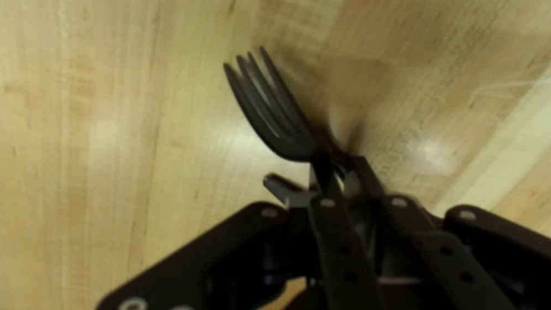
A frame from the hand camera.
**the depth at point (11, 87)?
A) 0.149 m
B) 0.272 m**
A

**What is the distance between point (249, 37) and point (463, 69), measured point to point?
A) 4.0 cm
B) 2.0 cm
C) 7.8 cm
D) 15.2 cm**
C

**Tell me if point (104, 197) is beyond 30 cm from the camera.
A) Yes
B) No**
B

